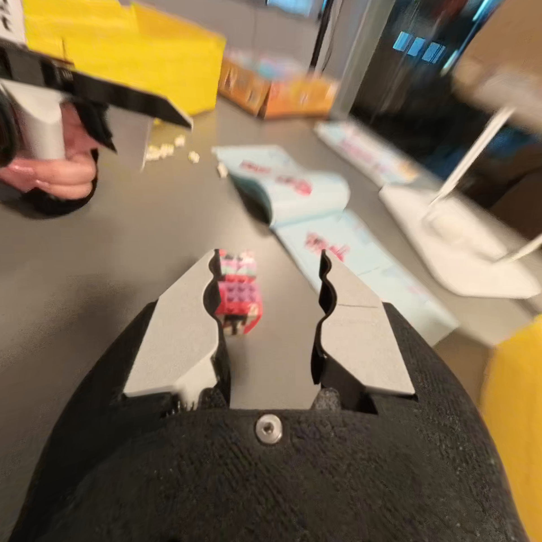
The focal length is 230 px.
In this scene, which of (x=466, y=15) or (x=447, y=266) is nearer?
(x=447, y=266)

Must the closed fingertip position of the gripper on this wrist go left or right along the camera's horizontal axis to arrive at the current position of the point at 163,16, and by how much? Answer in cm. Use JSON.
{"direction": "left", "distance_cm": 19.3}

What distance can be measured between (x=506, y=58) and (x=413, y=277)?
0.284 m

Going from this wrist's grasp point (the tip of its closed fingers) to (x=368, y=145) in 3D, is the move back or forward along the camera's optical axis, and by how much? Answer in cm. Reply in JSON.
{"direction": "forward", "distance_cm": 37.2}

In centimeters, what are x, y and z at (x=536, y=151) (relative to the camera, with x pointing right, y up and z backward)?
(248.1, 111.9, -212.8)

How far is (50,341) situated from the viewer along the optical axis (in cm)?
15.0

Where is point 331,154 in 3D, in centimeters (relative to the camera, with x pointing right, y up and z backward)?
(12.2, 23.4, -45.6)

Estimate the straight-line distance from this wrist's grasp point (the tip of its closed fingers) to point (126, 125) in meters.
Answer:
0.152

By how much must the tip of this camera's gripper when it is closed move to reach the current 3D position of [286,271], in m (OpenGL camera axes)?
(0.017, -0.014, -0.083)

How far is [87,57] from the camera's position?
24.8 cm

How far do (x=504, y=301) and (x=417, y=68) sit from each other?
4.164 metres

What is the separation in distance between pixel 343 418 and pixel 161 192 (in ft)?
0.952

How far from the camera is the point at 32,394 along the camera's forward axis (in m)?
0.132

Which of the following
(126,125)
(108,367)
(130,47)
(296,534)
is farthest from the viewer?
(130,47)

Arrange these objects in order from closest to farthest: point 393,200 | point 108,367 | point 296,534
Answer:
point 296,534, point 108,367, point 393,200

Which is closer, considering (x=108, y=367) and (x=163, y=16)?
(x=108, y=367)

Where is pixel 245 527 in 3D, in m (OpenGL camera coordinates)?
(-0.004, -0.043, -0.038)

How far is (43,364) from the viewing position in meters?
0.142

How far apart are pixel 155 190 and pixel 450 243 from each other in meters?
0.407

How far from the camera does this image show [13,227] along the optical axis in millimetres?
197

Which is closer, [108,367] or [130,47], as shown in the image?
[108,367]

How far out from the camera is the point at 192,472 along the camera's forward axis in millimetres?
44

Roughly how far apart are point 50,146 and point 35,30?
0.358m

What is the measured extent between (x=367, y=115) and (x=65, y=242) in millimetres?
4186

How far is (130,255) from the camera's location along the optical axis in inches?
8.09

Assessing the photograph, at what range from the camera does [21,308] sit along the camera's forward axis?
0.521 feet

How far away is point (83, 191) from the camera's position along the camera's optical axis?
0.210 metres
